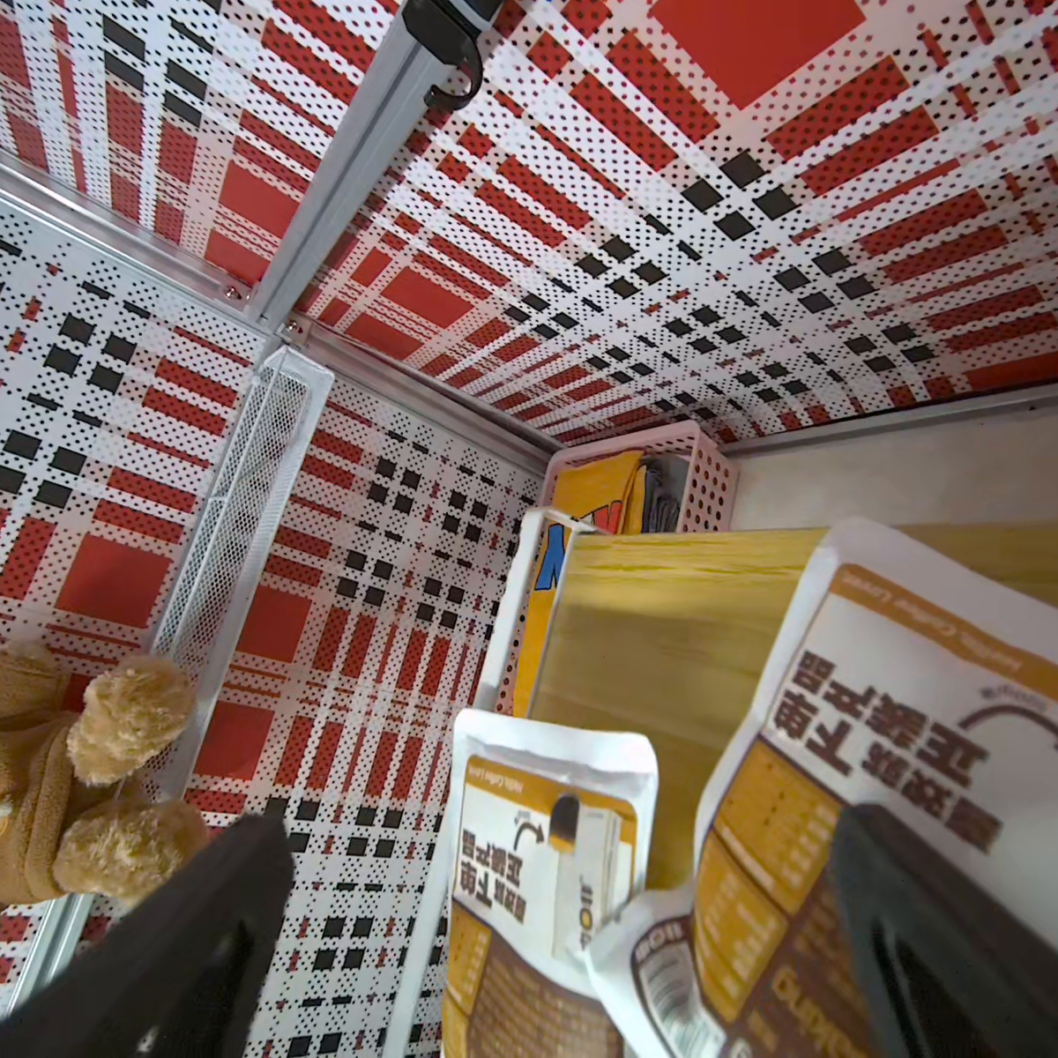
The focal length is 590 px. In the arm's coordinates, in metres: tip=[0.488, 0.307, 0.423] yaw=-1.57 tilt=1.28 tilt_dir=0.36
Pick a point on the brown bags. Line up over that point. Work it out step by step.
Brown bags: at (554, 870)
Spot straight below the gripper: (729, 888)
Error right in the image ≈ -0.051 m
Error up in the image ≈ 0.008 m
Image right, in the arm's axes = (cos(yaw), sin(yaw)) = (cos(-1.57), sin(-1.57)) = (0.001, -1.000)
Image up, in the arm's axes = (-sin(yaw), cos(yaw)) = (1.000, 0.001)
Move = error right × image right + error up × image up = -0.051 × (0.001, -1.000) + 0.008 × (1.000, 0.001) = (0.008, 0.051) m
Target = tip + move = (0.488, 0.307) + (0.008, 0.051) = (0.496, 0.358) m
Length of the move = √(0.008² + 0.051²) = 0.052 m
Lined up before moving (within 0.02 m)? 0.052 ≥ 0.02, so no
